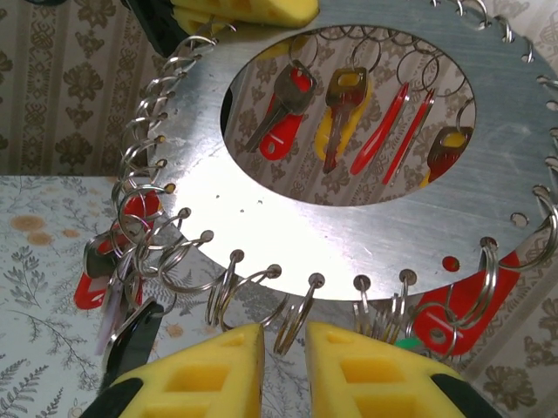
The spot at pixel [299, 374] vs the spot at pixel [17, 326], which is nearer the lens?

spot at pixel [17, 326]

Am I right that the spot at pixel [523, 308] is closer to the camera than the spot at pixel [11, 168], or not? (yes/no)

yes

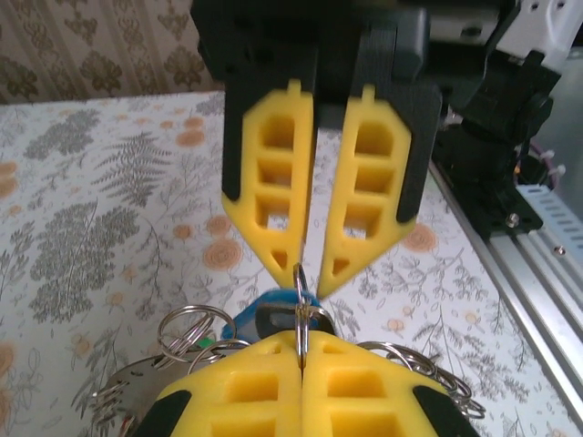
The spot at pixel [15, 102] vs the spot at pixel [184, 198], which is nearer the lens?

spot at pixel [184, 198]

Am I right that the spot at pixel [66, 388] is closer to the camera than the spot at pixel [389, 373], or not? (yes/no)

no

